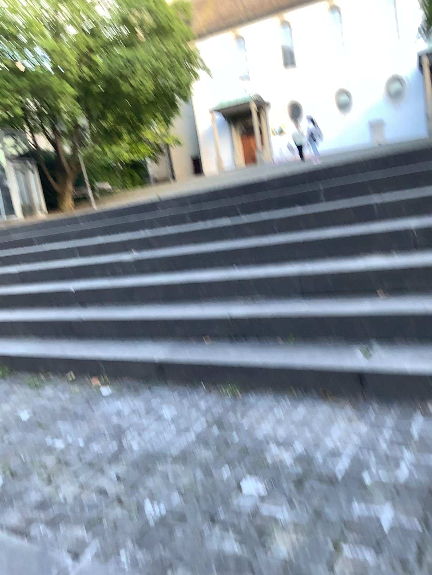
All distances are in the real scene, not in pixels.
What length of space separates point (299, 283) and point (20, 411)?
5.89 ft

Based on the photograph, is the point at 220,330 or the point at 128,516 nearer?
the point at 128,516

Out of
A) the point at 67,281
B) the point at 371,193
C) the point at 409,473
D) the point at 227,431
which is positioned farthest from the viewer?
the point at 67,281

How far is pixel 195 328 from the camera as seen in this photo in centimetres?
299

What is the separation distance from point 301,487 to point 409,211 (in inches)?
86.3

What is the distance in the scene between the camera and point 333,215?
138 inches

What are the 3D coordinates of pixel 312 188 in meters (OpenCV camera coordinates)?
(0.82, -0.77, 4.00)

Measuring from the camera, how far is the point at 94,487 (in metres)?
1.81

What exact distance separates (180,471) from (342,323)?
1.14m

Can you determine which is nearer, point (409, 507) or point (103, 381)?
point (409, 507)

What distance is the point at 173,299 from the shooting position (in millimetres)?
3414

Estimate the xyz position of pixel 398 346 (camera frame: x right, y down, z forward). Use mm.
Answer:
(847, 300, 2215)

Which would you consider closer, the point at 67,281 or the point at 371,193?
the point at 371,193

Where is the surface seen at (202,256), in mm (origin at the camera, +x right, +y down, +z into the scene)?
(-98, -198, 3775)

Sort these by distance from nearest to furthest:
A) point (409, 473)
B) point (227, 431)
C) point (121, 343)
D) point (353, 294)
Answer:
point (409, 473) < point (227, 431) < point (353, 294) < point (121, 343)

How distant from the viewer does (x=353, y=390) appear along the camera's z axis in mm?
2154

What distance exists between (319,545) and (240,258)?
7.75 ft

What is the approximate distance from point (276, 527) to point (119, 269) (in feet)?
10.1

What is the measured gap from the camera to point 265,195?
4.29 m

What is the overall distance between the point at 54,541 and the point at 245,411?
3.30ft

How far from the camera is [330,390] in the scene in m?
2.21

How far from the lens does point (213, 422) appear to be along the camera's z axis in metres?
2.19

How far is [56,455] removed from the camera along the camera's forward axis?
6.98 ft
